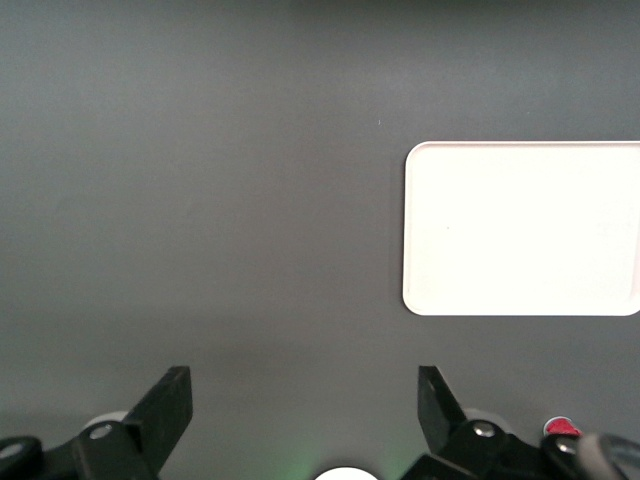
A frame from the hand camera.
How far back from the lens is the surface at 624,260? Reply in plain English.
The surface at 624,260 lies at roughly 23.2 in from the camera.
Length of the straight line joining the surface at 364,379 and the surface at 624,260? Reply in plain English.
Straight-line distance, the surface at 364,379 to the surface at 624,260: 17.5 in.
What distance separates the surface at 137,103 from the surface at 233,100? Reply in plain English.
The direct distance between the surface at 137,103 and the surface at 233,100 works out to 5.7 in.
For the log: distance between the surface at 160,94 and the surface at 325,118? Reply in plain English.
The distance separating the surface at 160,94 and the surface at 325,118 is roughly 9.8 in.
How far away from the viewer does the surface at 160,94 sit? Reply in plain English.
The surface at 160,94 lies at roughly 22.4 in from the camera.
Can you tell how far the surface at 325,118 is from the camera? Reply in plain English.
The surface at 325,118 has a depth from the camera of 22.4 in.
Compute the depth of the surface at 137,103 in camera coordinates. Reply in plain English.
From where the picture was taken, the surface at 137,103 is about 22.5 in away.
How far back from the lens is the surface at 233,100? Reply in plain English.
The surface at 233,100 sits 22.4 in from the camera.
